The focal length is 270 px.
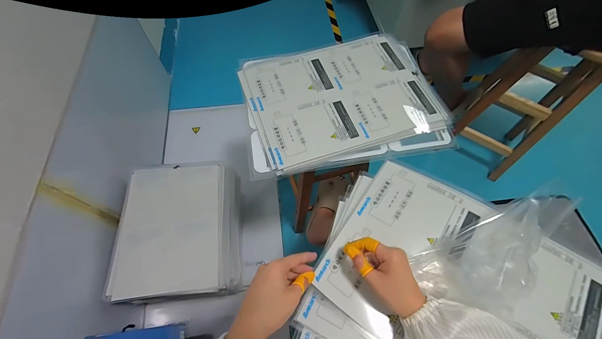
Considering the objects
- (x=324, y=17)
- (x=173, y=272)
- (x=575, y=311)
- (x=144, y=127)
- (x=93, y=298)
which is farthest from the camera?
(x=324, y=17)

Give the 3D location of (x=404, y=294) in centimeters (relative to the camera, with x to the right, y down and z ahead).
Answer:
(13.9, 16.6, 35.5)

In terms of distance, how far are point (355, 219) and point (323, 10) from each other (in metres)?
1.598

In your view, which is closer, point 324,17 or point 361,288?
point 361,288

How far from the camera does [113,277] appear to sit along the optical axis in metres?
0.775

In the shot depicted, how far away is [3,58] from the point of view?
2.258 feet

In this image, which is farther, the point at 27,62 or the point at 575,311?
the point at 27,62

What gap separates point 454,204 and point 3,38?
3.822 ft

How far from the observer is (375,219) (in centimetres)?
47.0

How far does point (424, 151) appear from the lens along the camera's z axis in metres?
0.563

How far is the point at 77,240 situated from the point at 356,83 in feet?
2.671

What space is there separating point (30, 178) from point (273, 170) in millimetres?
629

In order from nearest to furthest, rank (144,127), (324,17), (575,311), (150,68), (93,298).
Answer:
(575,311) < (93,298) < (144,127) < (150,68) < (324,17)

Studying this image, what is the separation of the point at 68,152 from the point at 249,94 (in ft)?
1.785

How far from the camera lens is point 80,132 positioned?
768 millimetres

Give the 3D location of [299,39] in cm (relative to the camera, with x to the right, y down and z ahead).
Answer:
(-0.7, -88.0, 179.9)

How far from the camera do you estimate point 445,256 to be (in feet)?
1.369

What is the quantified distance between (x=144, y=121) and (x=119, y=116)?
16.8cm

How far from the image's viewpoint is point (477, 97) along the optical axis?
3.702 feet

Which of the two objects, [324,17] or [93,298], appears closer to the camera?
[93,298]

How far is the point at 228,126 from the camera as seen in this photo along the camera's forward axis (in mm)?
1368

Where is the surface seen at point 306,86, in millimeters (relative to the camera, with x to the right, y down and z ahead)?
(12, -190, 607)

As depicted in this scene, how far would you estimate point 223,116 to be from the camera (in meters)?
1.387
